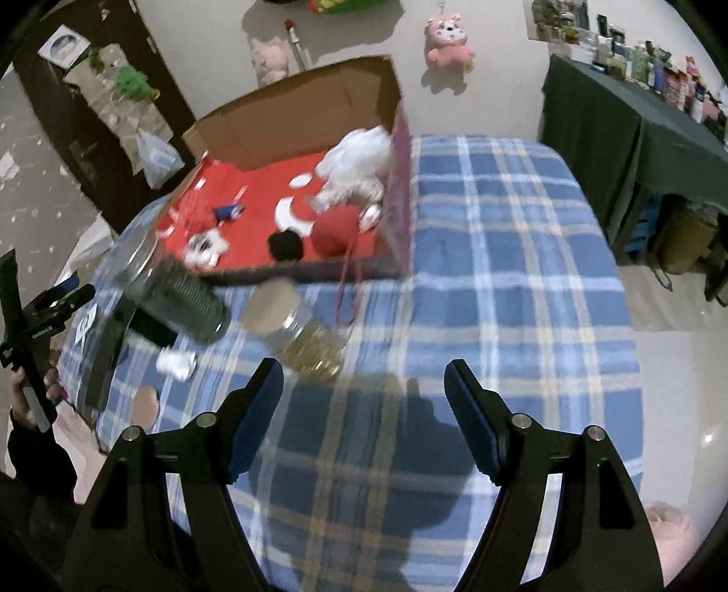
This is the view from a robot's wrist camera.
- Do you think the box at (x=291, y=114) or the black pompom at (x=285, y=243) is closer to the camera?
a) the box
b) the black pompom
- b
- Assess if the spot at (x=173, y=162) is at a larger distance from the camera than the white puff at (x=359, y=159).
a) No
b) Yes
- b
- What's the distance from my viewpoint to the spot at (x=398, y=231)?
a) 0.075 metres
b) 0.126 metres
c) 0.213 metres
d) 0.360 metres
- c
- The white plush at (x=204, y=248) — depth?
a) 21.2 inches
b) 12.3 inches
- b
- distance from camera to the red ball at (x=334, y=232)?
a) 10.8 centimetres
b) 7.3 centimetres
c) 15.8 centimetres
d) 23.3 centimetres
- d
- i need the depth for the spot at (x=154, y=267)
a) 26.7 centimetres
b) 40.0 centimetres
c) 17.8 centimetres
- c
